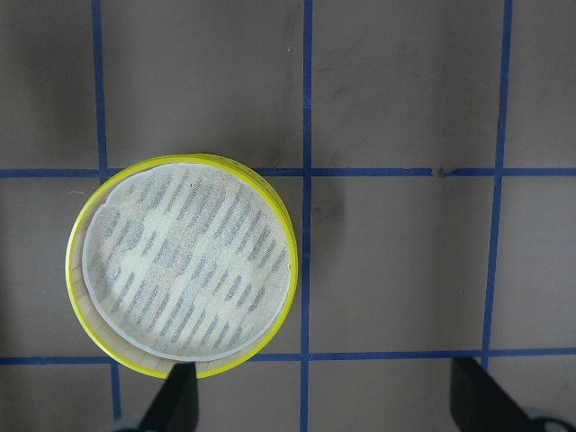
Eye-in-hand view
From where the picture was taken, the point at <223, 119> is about fifty centimetres away.
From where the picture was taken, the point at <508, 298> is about fifty-four centimetres away.
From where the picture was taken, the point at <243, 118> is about fifty centimetres away.
